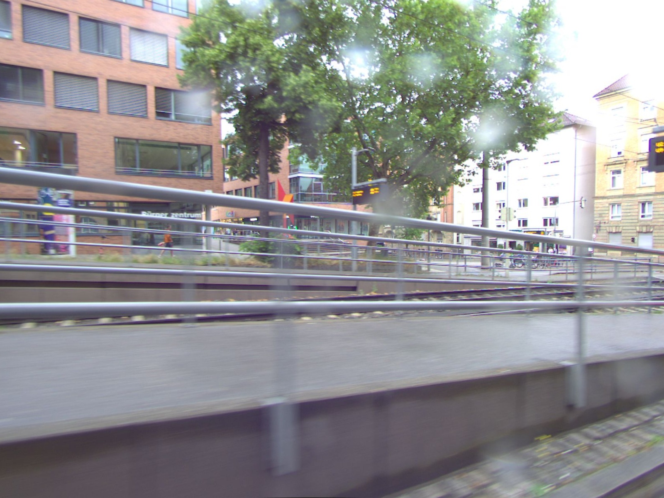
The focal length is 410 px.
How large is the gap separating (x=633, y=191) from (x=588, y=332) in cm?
5528

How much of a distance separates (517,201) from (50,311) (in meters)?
63.7

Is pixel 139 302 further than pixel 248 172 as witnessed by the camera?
No

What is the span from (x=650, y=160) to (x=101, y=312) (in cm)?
1057

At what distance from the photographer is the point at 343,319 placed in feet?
28.2

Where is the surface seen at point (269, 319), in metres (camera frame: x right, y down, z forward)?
(-1.26, 1.36, 8.15)

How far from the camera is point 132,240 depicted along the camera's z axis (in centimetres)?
2518

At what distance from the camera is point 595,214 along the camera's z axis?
52561 mm

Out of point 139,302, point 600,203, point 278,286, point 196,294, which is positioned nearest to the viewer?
point 139,302

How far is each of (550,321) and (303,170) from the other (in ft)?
138

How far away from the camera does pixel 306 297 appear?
10.9 meters

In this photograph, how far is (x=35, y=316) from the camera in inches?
305

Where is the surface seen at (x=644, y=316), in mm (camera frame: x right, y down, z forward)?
(5172, 1071, 7019)

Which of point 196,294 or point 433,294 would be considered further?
point 433,294

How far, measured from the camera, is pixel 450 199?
72.9 meters

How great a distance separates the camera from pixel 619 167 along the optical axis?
165 feet

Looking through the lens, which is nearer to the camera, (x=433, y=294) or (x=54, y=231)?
(x=433, y=294)

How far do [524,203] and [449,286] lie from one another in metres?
51.8

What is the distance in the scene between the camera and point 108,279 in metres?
9.43

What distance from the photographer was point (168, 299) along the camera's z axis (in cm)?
1002

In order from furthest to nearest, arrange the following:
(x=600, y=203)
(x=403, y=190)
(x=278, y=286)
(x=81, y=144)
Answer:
1. (x=600, y=203)
2. (x=403, y=190)
3. (x=81, y=144)
4. (x=278, y=286)

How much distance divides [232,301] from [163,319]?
2.39 m

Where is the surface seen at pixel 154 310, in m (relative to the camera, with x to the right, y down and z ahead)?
(-3.89, 1.30, 8.75)
